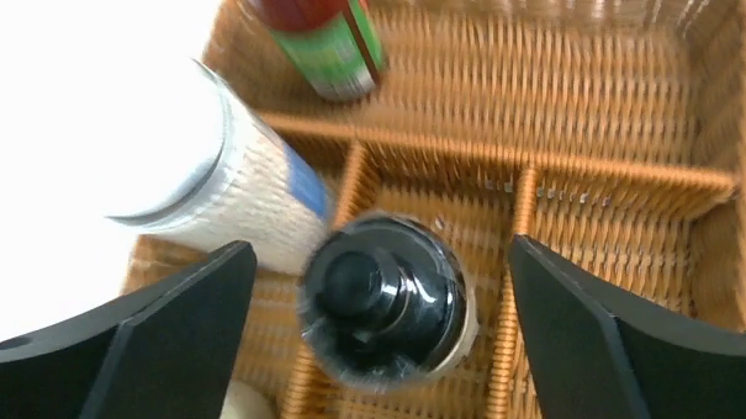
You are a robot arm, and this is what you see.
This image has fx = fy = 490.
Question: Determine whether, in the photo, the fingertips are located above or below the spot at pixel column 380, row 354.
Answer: above

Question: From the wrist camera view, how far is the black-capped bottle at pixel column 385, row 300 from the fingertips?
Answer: 0.6 inches

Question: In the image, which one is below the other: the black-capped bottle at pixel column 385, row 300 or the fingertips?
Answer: the black-capped bottle at pixel column 385, row 300

